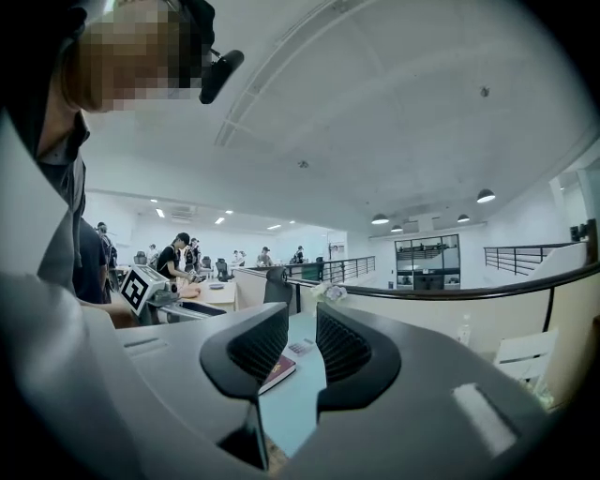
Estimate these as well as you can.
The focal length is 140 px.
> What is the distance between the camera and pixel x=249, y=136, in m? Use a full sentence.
Seen from the camera, pixel x=249, y=136 lies at a depth of 2.35 meters.
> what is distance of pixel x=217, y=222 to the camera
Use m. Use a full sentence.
From the lens, pixel x=217, y=222 is about 5.22 meters away.
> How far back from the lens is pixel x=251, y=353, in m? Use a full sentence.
Pixel x=251, y=353 sits 0.06 meters from the camera.
